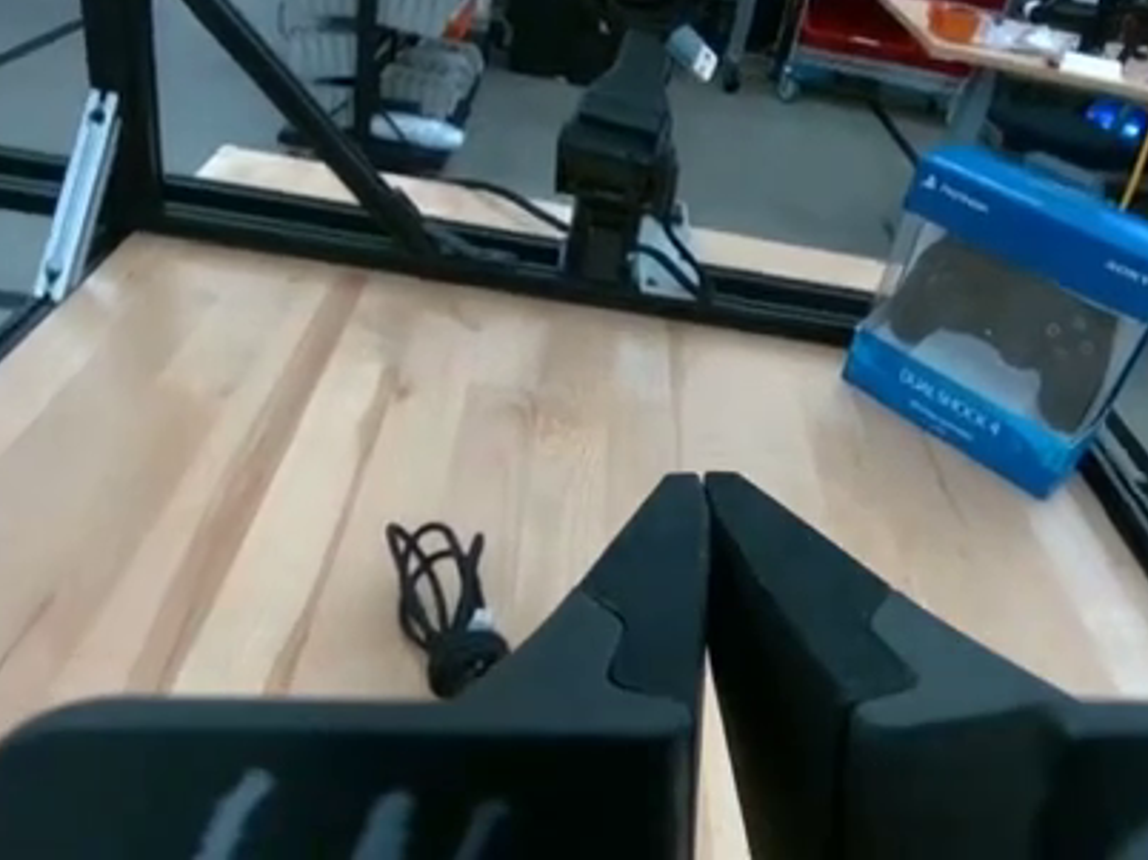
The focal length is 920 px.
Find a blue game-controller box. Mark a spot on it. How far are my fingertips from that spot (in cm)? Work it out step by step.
Where the fingertips would meet: pixel (689, 504), depth: about 10.9 cm
Blue game-controller box: pixel (1032, 284), depth: about 59.0 cm
Forward = object depth - fingertip depth = 59.0 - 10.9 = 48.1 cm
Right of the fingertips: about 26.9 cm
Down from the fingertips: about -6.0 cm
Total distance = sqrt(forward^2 + right^2 + down^2) = sqrt(48.1^2 + 26.9^2 + (-6.0)^2) = 55.4 cm
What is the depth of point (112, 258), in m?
0.666
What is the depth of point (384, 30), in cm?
267.2
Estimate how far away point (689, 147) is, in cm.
347.7
